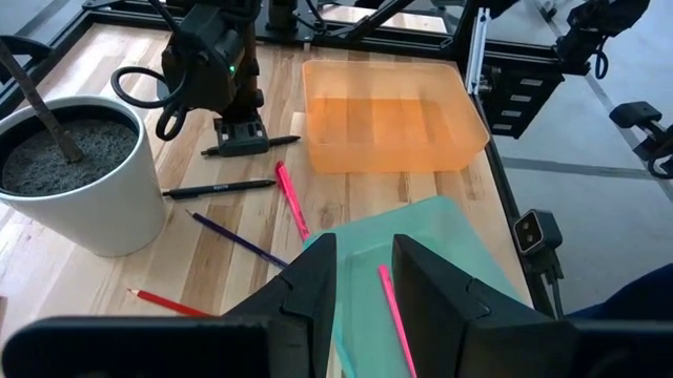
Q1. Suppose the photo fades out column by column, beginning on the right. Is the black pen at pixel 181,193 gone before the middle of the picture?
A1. No

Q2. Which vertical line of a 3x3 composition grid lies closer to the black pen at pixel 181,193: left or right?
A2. Left

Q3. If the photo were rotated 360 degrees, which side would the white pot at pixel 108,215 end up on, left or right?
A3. Left

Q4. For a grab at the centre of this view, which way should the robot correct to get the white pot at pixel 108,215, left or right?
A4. Left

